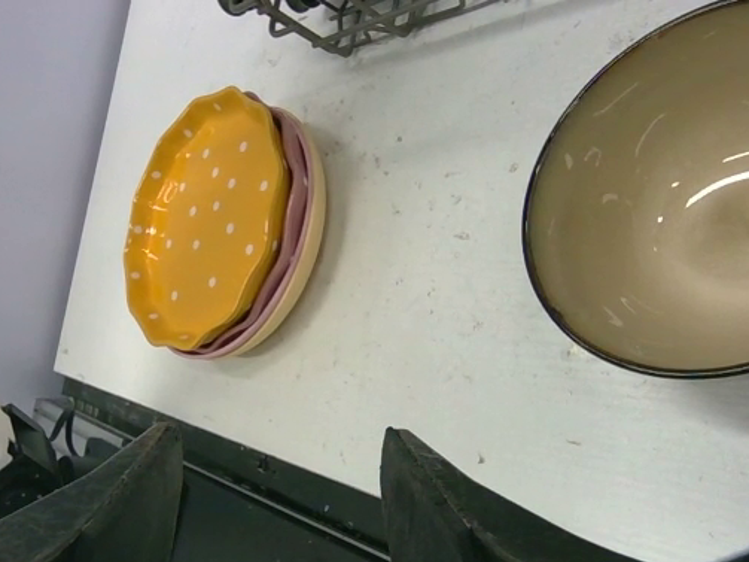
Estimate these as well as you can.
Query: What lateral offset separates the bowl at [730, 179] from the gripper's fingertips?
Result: My estimate is 0.176 meters right.
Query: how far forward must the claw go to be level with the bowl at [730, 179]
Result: That'd be 0.133 meters.
